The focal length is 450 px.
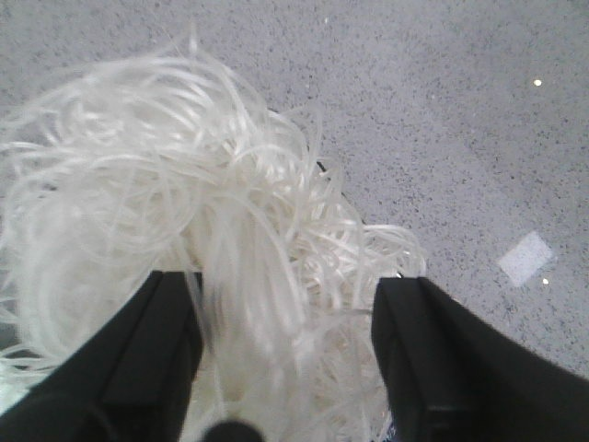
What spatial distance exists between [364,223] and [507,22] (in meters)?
0.246

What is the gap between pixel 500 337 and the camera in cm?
8.1

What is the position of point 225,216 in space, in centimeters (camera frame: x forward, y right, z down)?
(14.2, -2.2, 0.5)

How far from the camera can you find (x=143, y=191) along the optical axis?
0.516 ft

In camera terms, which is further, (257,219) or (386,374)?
(257,219)

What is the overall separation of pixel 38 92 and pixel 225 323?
0.661 feet

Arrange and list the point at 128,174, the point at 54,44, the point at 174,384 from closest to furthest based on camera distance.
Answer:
the point at 174,384
the point at 128,174
the point at 54,44

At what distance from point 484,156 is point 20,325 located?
29.0cm

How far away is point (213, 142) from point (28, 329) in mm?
91

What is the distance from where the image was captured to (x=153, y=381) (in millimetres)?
75

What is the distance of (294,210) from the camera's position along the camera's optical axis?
0.600 ft

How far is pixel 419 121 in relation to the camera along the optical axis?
1.040ft

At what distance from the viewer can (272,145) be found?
0.604 feet

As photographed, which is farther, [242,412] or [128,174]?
[128,174]

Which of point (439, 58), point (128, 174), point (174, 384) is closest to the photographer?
point (174, 384)

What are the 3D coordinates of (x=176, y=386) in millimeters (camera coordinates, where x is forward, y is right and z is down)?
(84, -22, 34)

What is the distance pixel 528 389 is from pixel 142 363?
6.2cm

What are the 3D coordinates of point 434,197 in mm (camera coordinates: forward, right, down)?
(293, 90, -2)

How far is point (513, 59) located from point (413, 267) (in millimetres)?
215

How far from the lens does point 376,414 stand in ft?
0.574

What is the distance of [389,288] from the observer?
10.5cm

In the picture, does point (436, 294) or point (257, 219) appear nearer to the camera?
point (436, 294)

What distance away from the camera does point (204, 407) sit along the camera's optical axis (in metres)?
0.120
